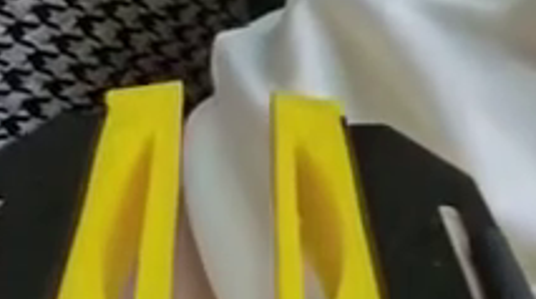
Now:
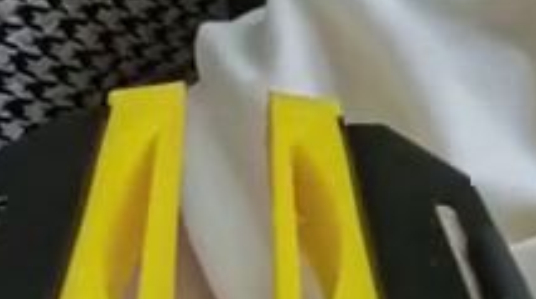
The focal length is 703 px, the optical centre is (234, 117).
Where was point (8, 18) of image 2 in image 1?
[24, 17]
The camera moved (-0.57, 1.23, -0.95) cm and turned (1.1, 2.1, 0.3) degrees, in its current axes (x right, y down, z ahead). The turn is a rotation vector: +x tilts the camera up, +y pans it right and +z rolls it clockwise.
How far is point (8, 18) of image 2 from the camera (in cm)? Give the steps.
In image 1: (24, 17)
Lens distortion: too large to triangulate
Depth by eye ≈ 61.3 cm
